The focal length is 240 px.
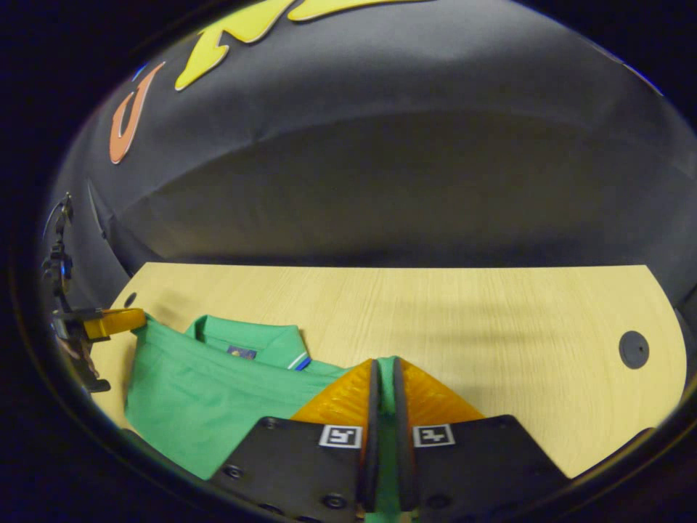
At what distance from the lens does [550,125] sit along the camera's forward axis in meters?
0.109

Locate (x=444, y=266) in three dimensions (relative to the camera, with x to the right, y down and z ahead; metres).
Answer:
(0.114, 0.006, 0.260)

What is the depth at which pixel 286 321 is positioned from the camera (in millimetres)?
220

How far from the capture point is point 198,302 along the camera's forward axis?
27.7cm

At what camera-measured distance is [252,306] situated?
0.814 ft

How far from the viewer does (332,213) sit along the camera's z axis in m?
0.244

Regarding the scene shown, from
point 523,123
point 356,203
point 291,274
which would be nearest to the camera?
point 523,123

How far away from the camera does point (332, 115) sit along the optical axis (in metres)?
0.167

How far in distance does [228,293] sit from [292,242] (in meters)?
0.117

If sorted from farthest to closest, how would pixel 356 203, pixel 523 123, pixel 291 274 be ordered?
pixel 291 274, pixel 356 203, pixel 523 123

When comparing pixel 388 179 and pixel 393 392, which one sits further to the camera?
pixel 388 179

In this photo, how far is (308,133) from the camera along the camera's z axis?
18.4 centimetres

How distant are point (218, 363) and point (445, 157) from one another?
0.297 m

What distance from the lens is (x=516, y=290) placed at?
18.2cm

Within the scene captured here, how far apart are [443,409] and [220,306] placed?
27.6cm

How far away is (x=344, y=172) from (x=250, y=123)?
123 mm

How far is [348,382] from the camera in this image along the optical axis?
0.110 metres

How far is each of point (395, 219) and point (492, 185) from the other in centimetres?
10.6

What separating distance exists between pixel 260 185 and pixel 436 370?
26.6cm

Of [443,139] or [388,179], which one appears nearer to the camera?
[443,139]

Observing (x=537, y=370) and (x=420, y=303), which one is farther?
(x=420, y=303)

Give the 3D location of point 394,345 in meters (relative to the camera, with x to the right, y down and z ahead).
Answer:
(0.035, 0.077, 0.174)

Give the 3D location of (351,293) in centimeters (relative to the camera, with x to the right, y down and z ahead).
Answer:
(0.2, 3.7, 23.4)
